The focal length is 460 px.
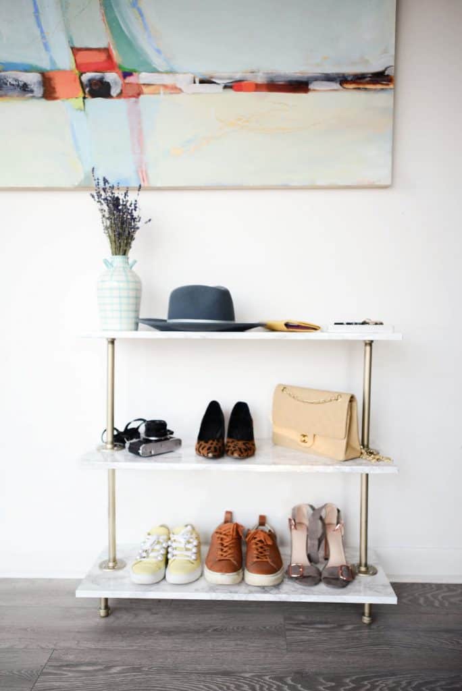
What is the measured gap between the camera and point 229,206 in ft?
6.08

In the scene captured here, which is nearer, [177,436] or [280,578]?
[280,578]

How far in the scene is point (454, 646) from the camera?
145 centimetres

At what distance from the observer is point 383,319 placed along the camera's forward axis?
1.85 m

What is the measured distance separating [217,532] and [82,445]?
65 centimetres

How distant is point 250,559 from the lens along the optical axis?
1578mm

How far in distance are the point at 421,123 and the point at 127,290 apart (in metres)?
1.33

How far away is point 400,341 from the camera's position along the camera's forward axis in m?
1.84

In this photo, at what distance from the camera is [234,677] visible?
1.31m

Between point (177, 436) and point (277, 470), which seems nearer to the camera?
point (277, 470)

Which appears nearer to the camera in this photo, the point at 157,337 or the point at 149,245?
the point at 157,337

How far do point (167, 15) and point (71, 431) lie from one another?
1.68 metres

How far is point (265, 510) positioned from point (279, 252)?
104 centimetres

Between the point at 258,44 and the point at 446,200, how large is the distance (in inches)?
37.2

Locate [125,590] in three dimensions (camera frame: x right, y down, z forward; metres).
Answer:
(-0.35, 0.81, 1.53)

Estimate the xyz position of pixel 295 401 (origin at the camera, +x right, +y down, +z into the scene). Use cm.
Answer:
(23, 20, 168)

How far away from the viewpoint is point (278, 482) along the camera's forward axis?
187 cm

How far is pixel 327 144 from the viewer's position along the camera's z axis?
1.79 metres

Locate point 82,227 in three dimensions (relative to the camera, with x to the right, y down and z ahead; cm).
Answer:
(-60, -48, 187)

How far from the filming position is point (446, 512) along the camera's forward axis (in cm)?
186

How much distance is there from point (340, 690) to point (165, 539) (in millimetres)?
742
